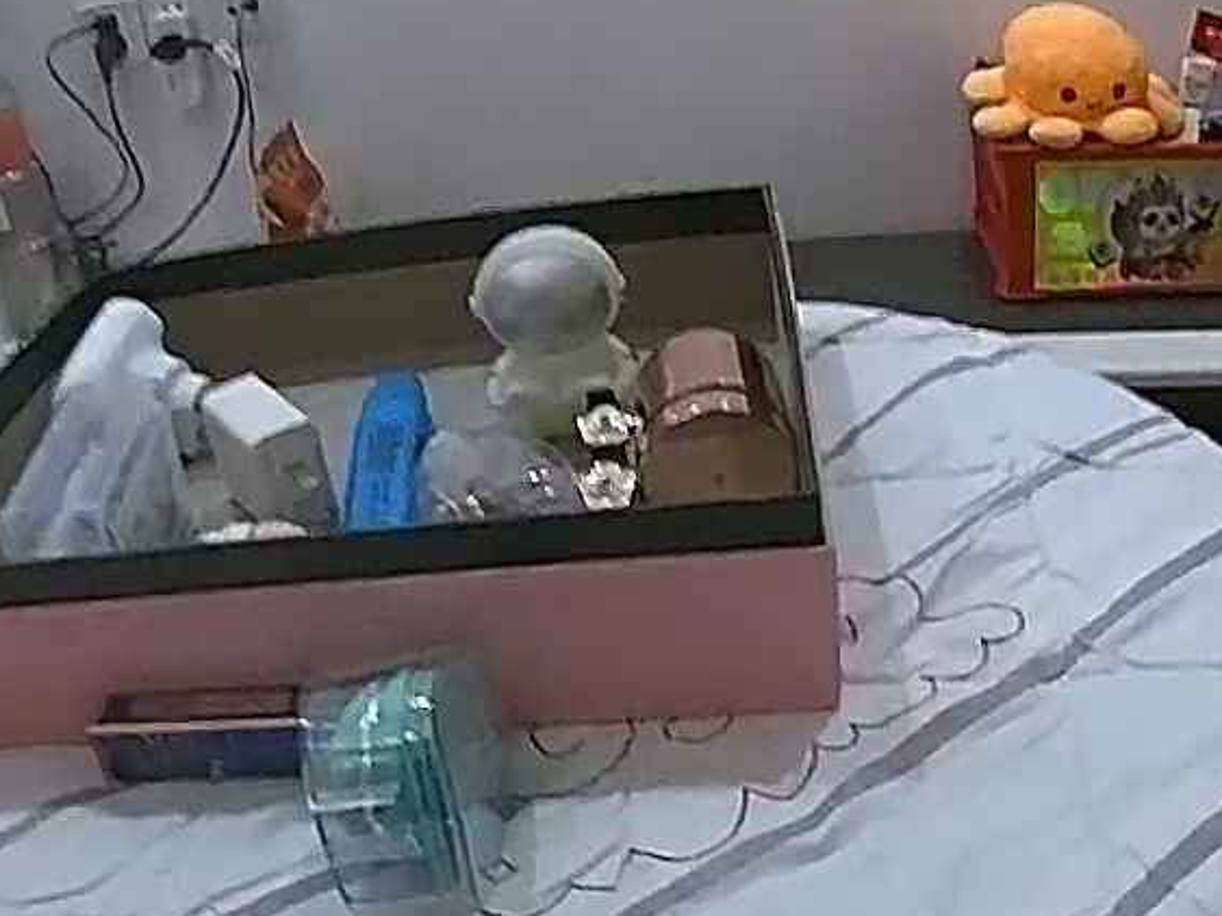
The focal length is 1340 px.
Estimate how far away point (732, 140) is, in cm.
137.8
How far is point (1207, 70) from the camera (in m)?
1.17
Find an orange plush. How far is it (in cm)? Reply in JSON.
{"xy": [1073, 81], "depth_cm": 108.1}
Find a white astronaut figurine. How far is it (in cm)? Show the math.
Pixel: (543, 296)
Opposite edges: (530, 225), (575, 422)
Span in the image = √((575 − 530)² + (422 − 225)²) = 202 px
Actual span ≈ 6.7 cm
Distance from the camera = focal length × actual span / span in the image = 1340 × 6.7 / 202 = 44.4 cm
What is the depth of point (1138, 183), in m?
1.11
